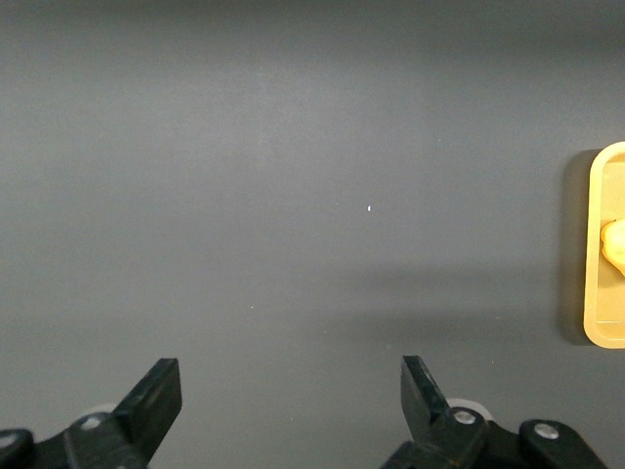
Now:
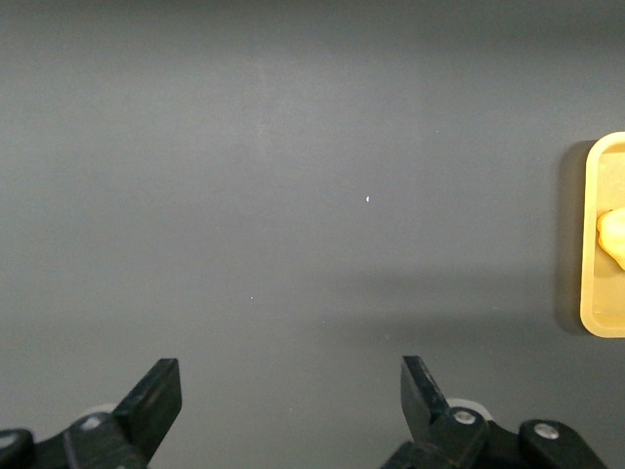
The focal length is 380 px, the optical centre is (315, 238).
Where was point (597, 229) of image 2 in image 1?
[600, 238]
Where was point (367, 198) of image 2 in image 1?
[369, 207]
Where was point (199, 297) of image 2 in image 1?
[200, 306]
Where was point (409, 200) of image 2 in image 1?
[411, 209]
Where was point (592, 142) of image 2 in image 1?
[596, 151]
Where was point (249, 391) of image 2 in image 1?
[251, 399]
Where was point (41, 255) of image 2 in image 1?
[41, 264]
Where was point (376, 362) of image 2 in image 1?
[378, 370]
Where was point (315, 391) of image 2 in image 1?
[317, 399]
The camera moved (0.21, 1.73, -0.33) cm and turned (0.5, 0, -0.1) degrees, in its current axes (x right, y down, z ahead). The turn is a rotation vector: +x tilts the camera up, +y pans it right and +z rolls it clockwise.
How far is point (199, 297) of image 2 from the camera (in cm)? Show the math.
Match in image 1: (200, 306)
Lens distortion: small
Without the rotation = (200, 306) rotated by (-0.5, 0, 0.1) degrees = (200, 309)
Parallax in y = 309 - 297 = 12 px
Pixels from centre = 309 - 238 = 71 px
Depth = (focal length × move down - pixels from centre × move ahead) / parallax = (380 × 1.73 - 71 × (-0.33)) / 12 = (657.4 - (-23.43)) / 12 = 680.83 / 12 = 56.7 cm
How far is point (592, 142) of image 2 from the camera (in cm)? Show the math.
Match in image 1: (596, 151)
Lens distortion: small
Without the rotation = (596, 151) rotated by (-0.5, 0, 0.1) degrees = (596, 155)
Parallax in y = 155 - 142 = 13 px
Pixels from centre = 155 - 238 = -83 px
Depth = (focal length × move down - pixels from centre × move ahead) / parallax = (380 × 1.73 - (-83) × (-0.33)) / 13 = (657.4 - 27.39) / 13 = 630.01 / 13 = 48.5 cm
